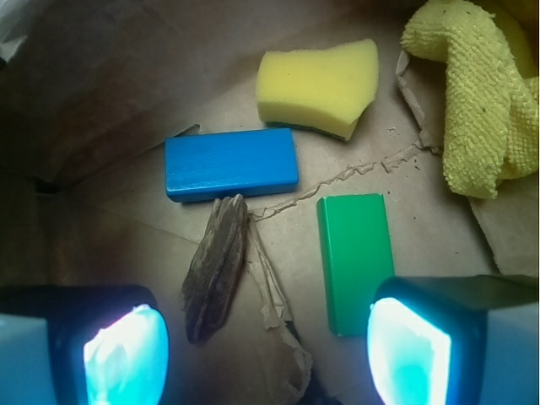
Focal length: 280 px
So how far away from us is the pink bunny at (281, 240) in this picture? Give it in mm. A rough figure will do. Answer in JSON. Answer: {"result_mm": null}
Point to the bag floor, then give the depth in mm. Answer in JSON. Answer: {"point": [421, 193], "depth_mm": 138}
